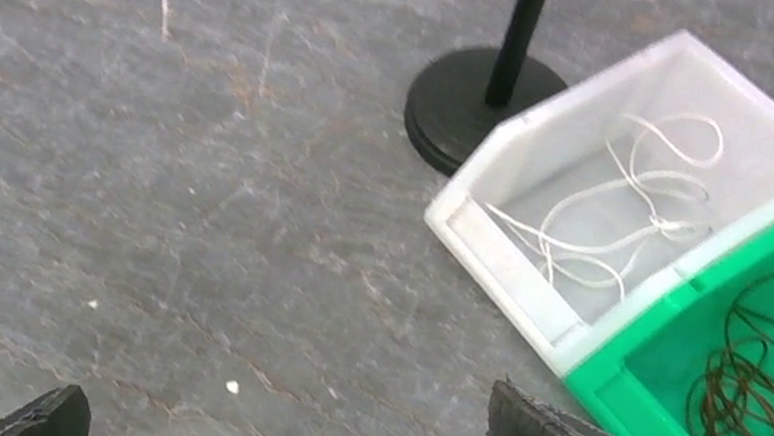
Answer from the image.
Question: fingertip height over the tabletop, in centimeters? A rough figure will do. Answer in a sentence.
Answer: The fingertips are 22 centimeters off the tabletop.

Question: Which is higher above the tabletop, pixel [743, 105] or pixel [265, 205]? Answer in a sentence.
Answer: Of pixel [743, 105] and pixel [265, 205], pixel [743, 105] is higher.

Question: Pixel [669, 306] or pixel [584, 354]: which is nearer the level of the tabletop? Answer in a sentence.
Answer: The one that's lower is pixel [584, 354].

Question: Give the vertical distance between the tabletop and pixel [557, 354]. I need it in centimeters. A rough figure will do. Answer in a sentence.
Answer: Relative to the tabletop, the height of pixel [557, 354] is 3 centimeters.

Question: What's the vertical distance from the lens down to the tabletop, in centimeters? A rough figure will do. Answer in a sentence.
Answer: The lens's height over the tabletop is 36 centimeters.

